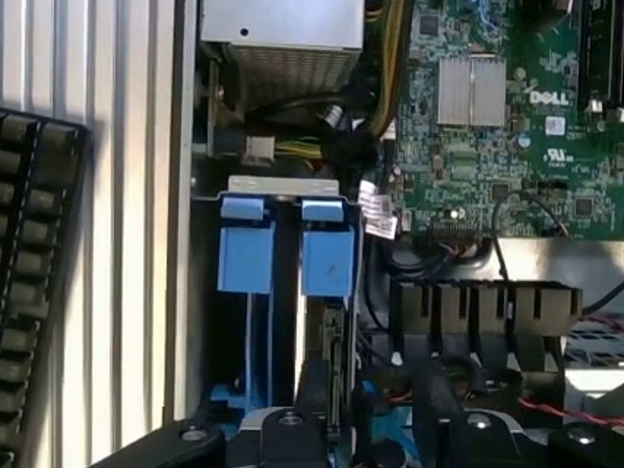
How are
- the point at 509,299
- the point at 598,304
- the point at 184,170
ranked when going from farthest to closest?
the point at 598,304
the point at 509,299
the point at 184,170

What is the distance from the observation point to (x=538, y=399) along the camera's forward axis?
306mm

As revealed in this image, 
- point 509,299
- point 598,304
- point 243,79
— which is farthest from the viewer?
point 598,304

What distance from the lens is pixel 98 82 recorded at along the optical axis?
385 mm

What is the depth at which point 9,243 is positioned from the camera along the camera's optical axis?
36.5cm

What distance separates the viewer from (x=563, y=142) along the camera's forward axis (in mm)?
376

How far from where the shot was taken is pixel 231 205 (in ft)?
0.753

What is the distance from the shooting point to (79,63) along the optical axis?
384 millimetres

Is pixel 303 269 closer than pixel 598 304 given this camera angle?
Yes

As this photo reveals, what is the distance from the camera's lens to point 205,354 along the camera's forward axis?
28.8 cm

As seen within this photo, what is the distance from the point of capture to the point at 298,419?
0.110 m

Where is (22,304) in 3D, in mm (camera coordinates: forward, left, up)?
(369, 183, -45)

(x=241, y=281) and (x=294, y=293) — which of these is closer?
(x=241, y=281)

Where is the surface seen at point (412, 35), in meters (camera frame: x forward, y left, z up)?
(0.366, -0.066, 0.129)

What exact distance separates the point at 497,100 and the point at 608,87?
0.223 feet

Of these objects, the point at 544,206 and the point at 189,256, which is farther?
the point at 544,206

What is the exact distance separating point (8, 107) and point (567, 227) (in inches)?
15.14

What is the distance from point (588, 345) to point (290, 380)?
197 mm

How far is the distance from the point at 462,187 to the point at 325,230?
6.62 inches

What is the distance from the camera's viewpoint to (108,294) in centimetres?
39.8

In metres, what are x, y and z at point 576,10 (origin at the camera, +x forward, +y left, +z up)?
(0.368, -0.176, 0.148)

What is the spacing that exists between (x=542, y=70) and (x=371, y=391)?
23.9 cm

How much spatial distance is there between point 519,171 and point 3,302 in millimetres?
345
